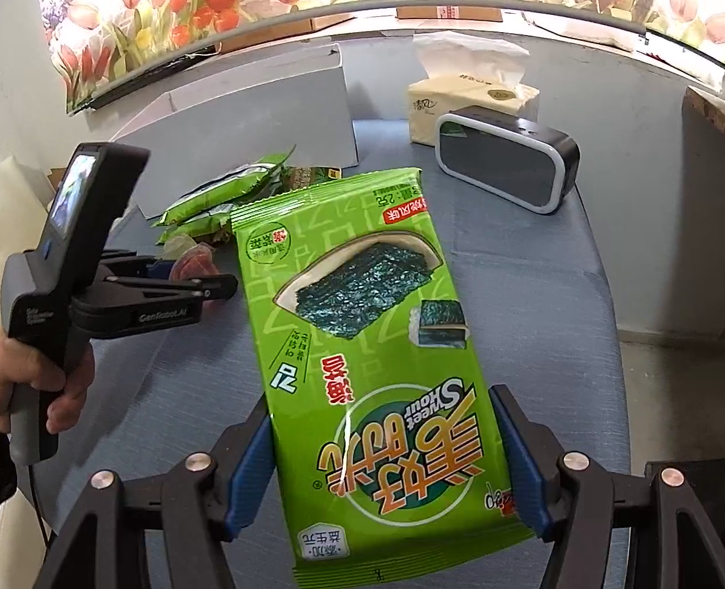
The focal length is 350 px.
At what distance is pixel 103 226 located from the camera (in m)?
0.146

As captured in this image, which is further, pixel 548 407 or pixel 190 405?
pixel 190 405

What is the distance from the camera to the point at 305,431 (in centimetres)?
9.8

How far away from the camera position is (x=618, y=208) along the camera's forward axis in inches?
21.14

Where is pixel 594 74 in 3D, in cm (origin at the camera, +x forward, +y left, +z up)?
(38.4, -35.6, 34.9)

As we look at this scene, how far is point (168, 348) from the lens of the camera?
24.8 centimetres

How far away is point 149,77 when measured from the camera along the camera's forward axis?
1.802 feet

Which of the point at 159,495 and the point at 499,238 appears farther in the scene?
the point at 499,238

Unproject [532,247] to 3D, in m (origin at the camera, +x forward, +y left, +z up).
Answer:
(0.263, -0.137, 0.039)

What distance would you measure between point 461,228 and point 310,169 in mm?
174

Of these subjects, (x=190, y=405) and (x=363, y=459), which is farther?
(x=190, y=405)

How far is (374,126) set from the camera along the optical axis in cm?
46.3

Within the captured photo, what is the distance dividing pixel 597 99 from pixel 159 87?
869mm

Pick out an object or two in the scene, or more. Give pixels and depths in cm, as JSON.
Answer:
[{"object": "green seaweed snack packet", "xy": [373, 357], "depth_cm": 10.5}]

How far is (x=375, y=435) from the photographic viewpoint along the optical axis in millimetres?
96

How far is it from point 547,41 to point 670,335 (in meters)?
0.852

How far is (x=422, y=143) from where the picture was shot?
0.399 meters

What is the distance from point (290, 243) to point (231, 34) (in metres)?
0.569
